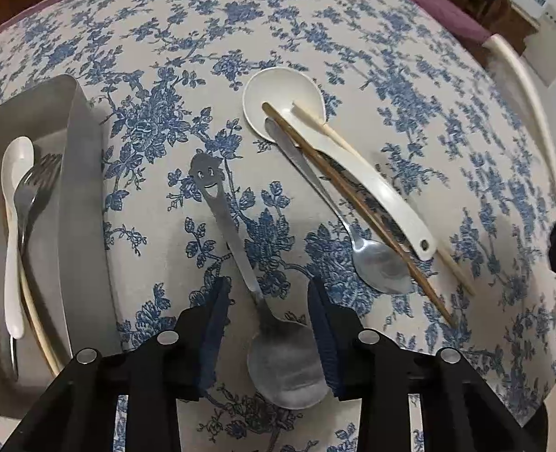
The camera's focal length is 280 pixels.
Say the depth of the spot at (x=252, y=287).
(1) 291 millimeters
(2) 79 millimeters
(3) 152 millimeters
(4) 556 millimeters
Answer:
(3)
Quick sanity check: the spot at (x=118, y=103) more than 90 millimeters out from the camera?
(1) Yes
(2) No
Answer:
(1)
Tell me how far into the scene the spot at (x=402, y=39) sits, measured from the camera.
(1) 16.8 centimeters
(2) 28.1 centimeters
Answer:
(2)
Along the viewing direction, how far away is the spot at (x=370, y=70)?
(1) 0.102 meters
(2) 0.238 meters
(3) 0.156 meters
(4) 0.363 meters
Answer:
(2)
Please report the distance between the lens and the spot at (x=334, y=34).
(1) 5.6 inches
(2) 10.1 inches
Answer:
(2)
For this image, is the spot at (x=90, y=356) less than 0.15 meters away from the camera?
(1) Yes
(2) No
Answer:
(1)
